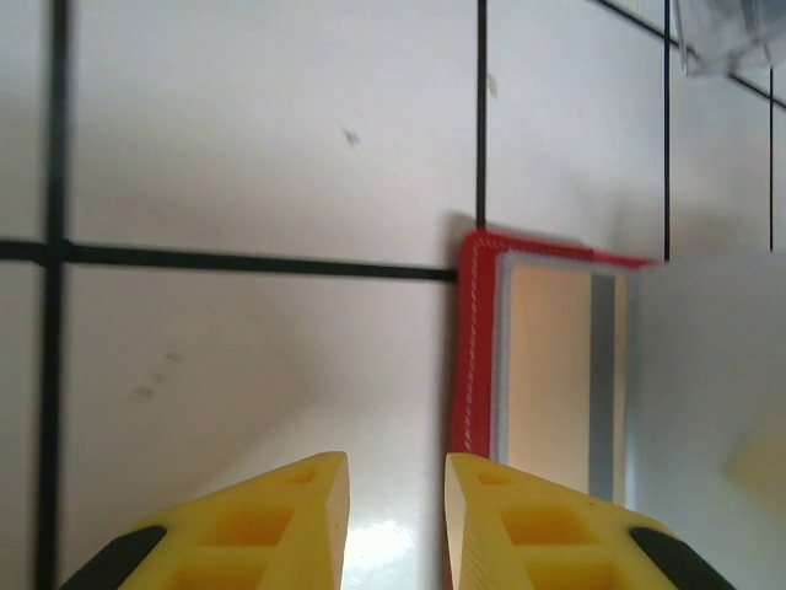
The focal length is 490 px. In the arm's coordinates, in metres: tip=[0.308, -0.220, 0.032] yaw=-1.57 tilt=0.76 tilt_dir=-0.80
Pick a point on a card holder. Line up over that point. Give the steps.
Card holder: at (472, 346)
Going straight down, the gripper lands at: (339, 447)
Gap right in the picture ≈ 0.035 m
Gap up in the picture ≈ 0.023 m
Picture right, in the arm's axes = (cos(yaw), sin(yaw)) = (cos(-1.57), sin(-1.57)) = (0.001, -1.000)
Picture up, in the arm's axes = (-sin(yaw), cos(yaw)) = (1.000, 0.001)
Move = gap right * picture right + gap up * picture up = 0.035 * (0.001, -1.000) + 0.023 * (1.000, 0.001) = (0.023, -0.035) m
Goal = tip + move = (0.308, -0.220) + (0.023, -0.035) = (0.331, -0.255) m
Distance to move = sqrt(0.023^2 + (-0.035)^2) = 0.042 m
Lined up before moving (within 0.02 m)? 0.042 >= 0.02, so no
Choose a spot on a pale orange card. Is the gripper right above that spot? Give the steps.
Pale orange card: at (548, 369)
Going straight down, the gripper lands at: (339, 447)
Gap right in the picture ≈ 0.065 m
Gap up in the picture ≈ 0.015 m
Picture right, in the arm's axes = (cos(yaw), sin(yaw)) = (cos(-1.57), sin(-1.57)) = (0.001, -1.000)
Picture up, in the arm's axes = (-sin(yaw), cos(yaw)) = (1.000, 0.001)
Move = gap right * picture right + gap up * picture up = 0.065 * (0.001, -1.000) + 0.015 * (1.000, 0.001) = (0.015, -0.065) m
Goal = tip + move = (0.308, -0.220) + (0.015, -0.065) = (0.323, -0.285) m
Distance to move = sqrt(0.015^2 + (-0.065)^2) = 0.067 m
Lined up (within 0.02 m)? 0.067 >= 0.02, so no
